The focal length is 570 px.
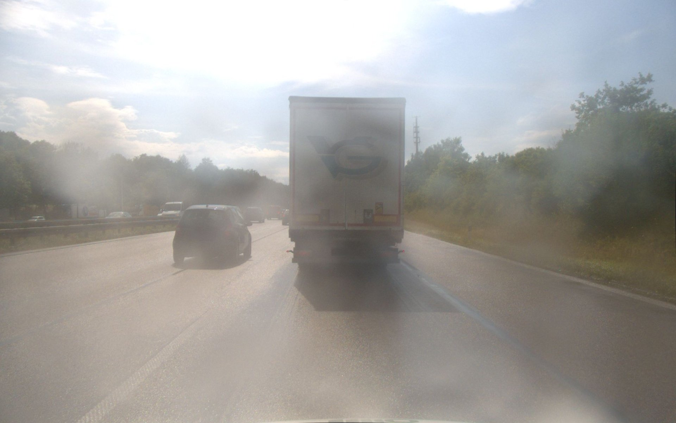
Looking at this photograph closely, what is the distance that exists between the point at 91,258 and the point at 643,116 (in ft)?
87.2

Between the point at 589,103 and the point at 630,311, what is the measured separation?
27193 mm

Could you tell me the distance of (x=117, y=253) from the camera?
18.5 meters

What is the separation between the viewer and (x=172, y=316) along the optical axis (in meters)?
7.93

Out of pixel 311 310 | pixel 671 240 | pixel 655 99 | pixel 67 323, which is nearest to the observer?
pixel 67 323

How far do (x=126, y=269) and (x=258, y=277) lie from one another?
12.5 feet

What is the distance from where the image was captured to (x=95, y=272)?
1288cm

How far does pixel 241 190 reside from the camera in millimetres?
12046

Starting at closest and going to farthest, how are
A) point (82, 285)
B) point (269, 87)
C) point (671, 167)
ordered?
1. point (82, 285)
2. point (269, 87)
3. point (671, 167)

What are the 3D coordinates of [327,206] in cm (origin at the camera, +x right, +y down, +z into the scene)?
(-35, -3, 1256)

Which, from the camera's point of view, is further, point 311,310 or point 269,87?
point 269,87

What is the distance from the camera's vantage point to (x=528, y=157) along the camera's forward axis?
42.7 m

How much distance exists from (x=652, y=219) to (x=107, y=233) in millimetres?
26429

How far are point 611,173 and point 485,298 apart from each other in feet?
62.8

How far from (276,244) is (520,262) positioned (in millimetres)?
8415

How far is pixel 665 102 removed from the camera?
30.7m

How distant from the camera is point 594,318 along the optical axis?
8110 millimetres

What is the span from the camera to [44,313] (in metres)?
8.17

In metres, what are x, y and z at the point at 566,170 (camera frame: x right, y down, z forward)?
(11.44, -1.84, 29.13)

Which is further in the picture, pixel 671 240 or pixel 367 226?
pixel 671 240

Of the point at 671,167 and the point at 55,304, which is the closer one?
the point at 55,304

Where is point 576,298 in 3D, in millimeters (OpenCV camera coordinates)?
(4100, 1515, 9982)

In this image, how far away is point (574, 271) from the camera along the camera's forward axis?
14935mm
